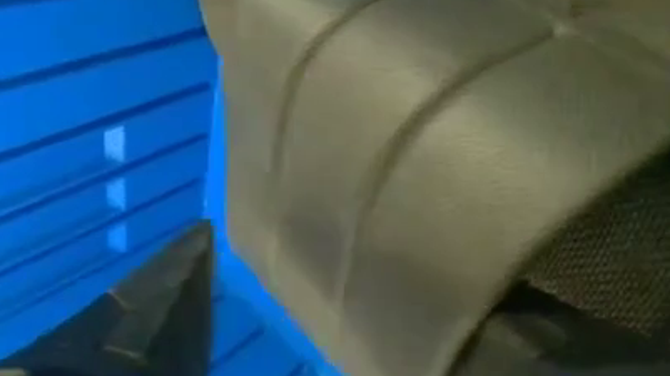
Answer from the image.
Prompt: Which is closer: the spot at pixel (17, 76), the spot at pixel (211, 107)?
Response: The spot at pixel (17, 76)

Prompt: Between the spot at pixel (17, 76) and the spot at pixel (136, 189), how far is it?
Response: 3.6 inches

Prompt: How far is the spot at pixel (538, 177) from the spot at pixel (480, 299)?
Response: 0.7 inches

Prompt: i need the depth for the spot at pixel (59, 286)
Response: 10.5 inches

